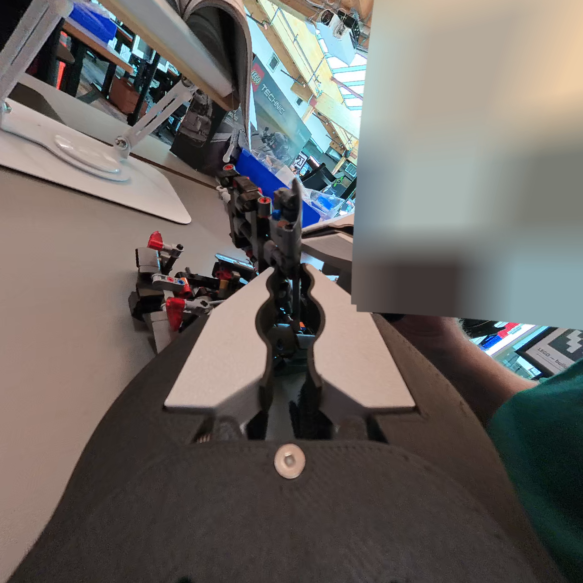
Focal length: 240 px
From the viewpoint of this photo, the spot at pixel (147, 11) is 8 inches away.
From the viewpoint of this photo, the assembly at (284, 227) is 5 inches away.
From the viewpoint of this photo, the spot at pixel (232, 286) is 7 inches away.
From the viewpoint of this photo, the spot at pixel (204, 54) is 10 inches away.
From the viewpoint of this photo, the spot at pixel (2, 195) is 7 inches away.
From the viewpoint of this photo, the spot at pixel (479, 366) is 10 inches away.
